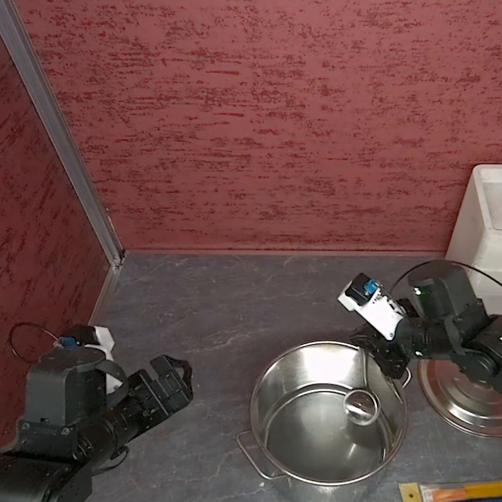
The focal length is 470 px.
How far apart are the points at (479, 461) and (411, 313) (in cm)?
40.3
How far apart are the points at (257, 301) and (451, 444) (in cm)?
54.0
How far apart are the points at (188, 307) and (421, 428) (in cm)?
60.4
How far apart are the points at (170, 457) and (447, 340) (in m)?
0.601
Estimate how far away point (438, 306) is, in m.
0.556
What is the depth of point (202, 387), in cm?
98.6
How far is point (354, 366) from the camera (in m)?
0.788
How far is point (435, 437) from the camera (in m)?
0.922
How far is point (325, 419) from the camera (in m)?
0.938
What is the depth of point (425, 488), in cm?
84.8
